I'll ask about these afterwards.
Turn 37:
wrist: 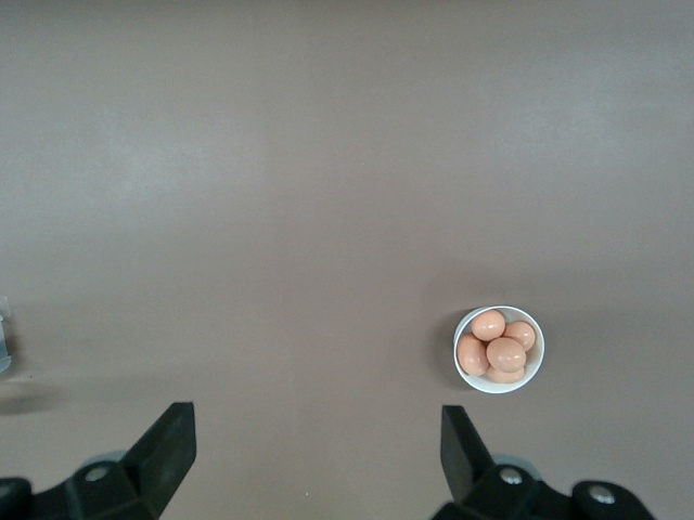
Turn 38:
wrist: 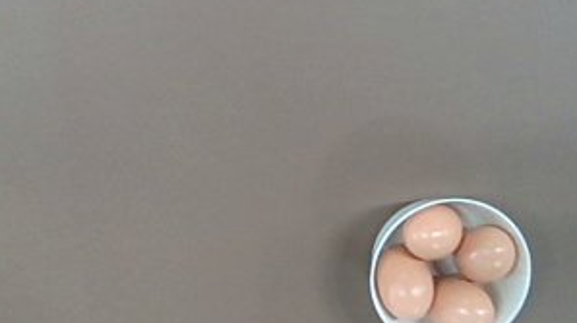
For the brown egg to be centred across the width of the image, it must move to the left.
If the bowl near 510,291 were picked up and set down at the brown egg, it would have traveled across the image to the left.
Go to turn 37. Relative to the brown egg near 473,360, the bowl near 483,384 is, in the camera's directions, 2 cm to the right, 3 cm down and 1 cm forward.
